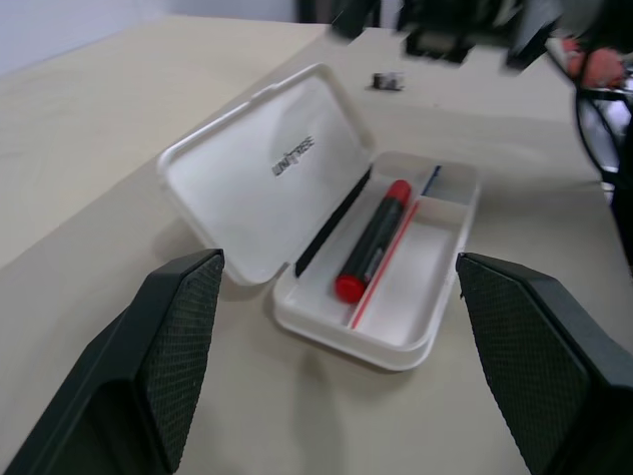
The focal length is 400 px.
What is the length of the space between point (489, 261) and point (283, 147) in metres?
0.19

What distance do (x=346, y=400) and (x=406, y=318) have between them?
0.06 metres

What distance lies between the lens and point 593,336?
0.205ft

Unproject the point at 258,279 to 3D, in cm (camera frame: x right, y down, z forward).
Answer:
(-3.1, 2.2, 21.3)

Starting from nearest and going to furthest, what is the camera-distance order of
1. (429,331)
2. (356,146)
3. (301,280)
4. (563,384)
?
(563,384), (429,331), (301,280), (356,146)

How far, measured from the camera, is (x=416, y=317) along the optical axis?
216mm

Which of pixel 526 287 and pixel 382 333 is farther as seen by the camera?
pixel 382 333

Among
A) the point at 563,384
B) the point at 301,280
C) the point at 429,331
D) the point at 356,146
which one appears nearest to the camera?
the point at 563,384

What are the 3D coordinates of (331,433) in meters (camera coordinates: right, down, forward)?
(0.006, 0.084, 0.168)

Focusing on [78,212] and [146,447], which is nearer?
[146,447]

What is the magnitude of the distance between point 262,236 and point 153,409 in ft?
0.56

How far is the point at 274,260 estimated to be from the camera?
22.9cm

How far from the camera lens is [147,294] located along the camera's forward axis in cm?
7.1

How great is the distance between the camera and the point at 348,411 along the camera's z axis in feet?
0.58

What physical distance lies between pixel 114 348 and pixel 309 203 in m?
0.21

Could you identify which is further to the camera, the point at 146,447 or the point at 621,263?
the point at 621,263

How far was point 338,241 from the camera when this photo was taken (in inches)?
10.60

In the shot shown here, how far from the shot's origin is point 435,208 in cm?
28.1

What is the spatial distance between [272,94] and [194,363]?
21.9 cm

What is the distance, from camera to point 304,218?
26.0 cm

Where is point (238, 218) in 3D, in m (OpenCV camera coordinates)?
(-0.043, -0.010, 0.218)

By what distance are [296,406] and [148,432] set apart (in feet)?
0.42

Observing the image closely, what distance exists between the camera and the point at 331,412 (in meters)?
0.18
